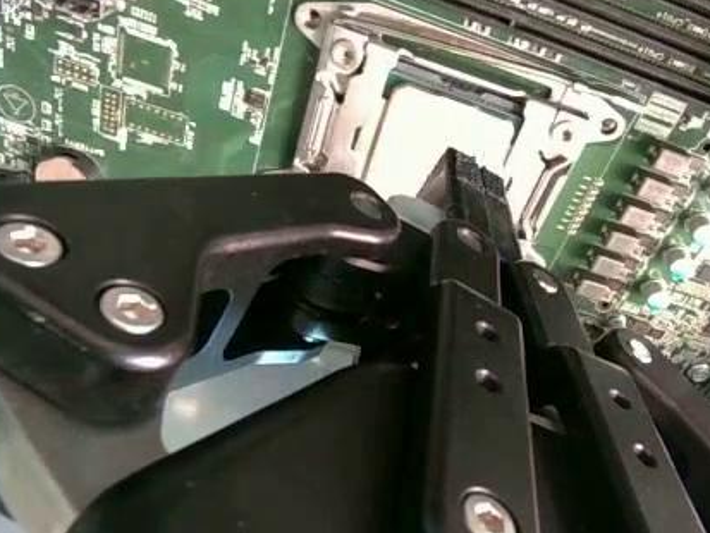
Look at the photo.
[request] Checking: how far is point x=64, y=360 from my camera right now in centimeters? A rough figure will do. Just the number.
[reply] 7
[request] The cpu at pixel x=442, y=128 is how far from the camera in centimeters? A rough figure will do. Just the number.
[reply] 21
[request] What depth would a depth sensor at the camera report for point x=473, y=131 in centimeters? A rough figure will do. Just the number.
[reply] 21
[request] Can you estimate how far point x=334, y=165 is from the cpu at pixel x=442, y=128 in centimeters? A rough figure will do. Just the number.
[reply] 4
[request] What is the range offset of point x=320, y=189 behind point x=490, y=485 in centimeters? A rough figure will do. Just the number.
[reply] 5
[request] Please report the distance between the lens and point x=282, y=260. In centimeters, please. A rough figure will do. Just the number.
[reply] 10
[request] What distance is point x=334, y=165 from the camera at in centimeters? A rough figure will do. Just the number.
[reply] 22
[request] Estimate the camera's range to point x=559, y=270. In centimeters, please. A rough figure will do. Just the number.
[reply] 24
